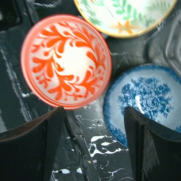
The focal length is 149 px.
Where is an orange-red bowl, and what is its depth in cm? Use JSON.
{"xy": [66, 60], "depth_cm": 22.5}
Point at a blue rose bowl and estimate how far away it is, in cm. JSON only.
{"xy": [150, 100], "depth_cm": 22.8}
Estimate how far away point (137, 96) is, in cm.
22.8
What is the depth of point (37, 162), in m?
0.082
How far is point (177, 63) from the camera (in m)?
0.163
